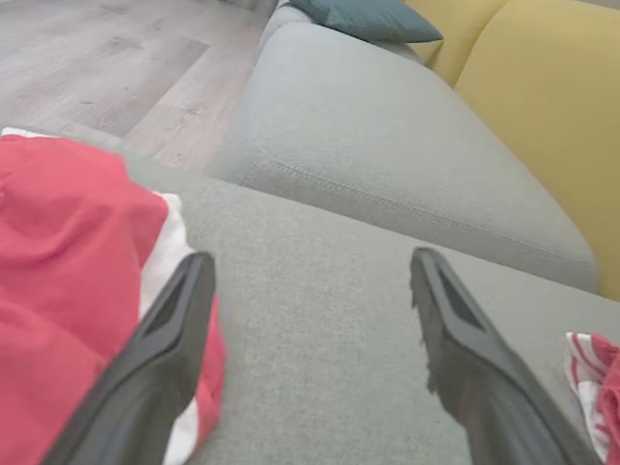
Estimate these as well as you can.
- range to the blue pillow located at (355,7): 161cm
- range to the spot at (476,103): 140cm
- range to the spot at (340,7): 157cm
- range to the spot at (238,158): 65cm
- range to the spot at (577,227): 77cm
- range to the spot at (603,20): 101cm
